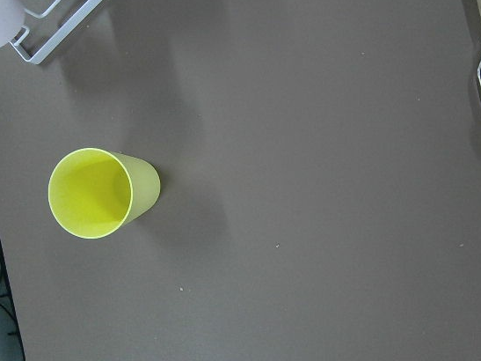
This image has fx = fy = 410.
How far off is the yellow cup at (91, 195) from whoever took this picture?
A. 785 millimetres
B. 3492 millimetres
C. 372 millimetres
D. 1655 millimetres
C. 372 millimetres

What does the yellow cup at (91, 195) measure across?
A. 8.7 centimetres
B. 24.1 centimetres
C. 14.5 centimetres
A. 8.7 centimetres

